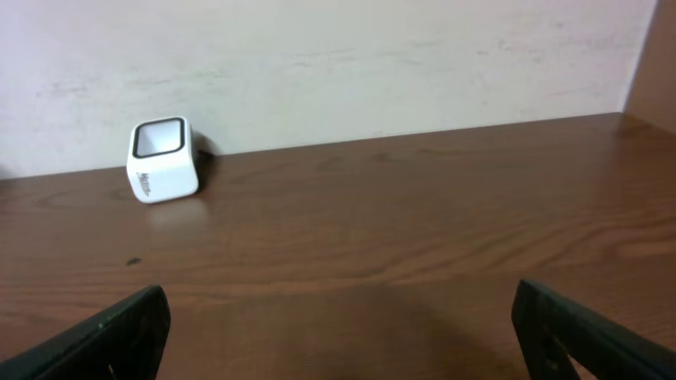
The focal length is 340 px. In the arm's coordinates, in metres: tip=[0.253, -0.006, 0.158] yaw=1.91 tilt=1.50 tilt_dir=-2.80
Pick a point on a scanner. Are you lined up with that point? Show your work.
Scanner: at (162, 159)
Where the gripper would land if it went straight down: below the image
Offset right in the image ≈ -0.250 m
Offset up in the image ≈ 0.360 m
Image right, in the arm's axes = (cos(yaw), sin(yaw)) = (cos(1.91), sin(1.91)) = (-0.333, 0.943)
Image up, in the arm's axes = (-sin(yaw), cos(yaw)) = (-0.943, -0.333)
Move = offset right * image right + offset up * image up = -0.250 * (-0.333, 0.943) + 0.360 * (-0.943, -0.333) = (-0.256, -0.356) m
Target = tip + move = (0.253, -0.006) + (-0.256, -0.356) = (-0.003, -0.362) m
Length of the move = sqrt((-0.256)^2 + (-0.356)^2) = 0.438 m
Lined up (within 0.02 m)? 0.438 >= 0.02, so no
